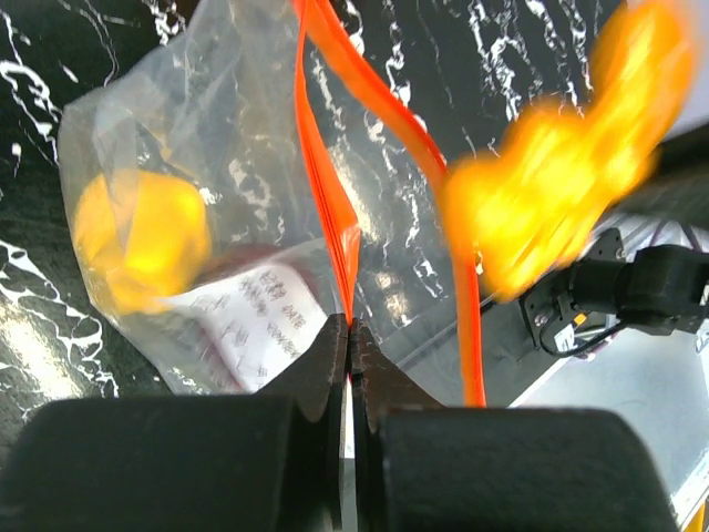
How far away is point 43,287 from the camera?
28.0 cm

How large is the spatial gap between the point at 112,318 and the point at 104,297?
0.058 ft

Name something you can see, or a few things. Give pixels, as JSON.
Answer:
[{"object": "white label", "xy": [249, 321]}]

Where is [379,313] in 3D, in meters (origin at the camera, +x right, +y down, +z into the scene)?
(0.022, 0.040, 0.408)

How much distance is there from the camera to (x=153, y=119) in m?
0.30

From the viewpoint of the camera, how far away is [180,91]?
31.1 centimetres

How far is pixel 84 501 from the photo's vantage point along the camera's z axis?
0.099ft

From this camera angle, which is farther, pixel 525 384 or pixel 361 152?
pixel 525 384

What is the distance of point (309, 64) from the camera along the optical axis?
356mm

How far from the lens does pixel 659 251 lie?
431 millimetres

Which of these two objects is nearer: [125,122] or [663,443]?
[125,122]

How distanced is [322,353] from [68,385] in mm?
267

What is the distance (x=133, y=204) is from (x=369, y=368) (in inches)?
8.83

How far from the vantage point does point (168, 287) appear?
0.27 metres

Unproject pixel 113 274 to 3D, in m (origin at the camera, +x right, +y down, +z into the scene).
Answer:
(-0.150, 0.003, 0.265)

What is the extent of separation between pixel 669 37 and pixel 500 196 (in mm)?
88

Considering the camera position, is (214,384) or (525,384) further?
(525,384)

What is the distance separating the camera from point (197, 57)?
0.32 metres
